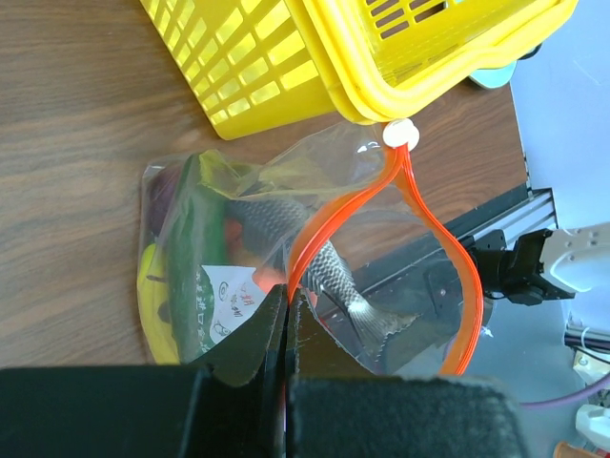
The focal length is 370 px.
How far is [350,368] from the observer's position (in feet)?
0.25

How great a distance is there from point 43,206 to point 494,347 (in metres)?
0.64

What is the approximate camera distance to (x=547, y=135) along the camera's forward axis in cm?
68.8

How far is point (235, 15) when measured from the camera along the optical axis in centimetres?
21.3

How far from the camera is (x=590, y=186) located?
0.66 m

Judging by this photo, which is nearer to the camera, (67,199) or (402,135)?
(402,135)

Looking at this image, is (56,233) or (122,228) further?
(122,228)

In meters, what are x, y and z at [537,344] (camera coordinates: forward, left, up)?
(0.687, -0.422, -0.210)

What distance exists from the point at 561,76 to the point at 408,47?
41.6 centimetres

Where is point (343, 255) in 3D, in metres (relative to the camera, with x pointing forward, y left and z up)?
(0.454, -0.039, -0.028)

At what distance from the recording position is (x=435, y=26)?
0.40 metres

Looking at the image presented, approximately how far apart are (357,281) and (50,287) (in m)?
0.32

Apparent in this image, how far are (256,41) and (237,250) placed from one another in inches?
5.83

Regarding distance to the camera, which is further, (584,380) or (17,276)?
(584,380)

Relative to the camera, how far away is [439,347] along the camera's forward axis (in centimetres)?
53.4

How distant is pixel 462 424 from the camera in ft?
0.11

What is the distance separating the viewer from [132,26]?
1.066 feet

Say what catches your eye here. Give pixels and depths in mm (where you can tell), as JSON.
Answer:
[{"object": "zipper", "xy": [452, 250]}, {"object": "yellow basket", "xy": [287, 57], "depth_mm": 197}, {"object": "counter", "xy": [77, 95], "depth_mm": 302}, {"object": "zip-top bag", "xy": [239, 191]}]
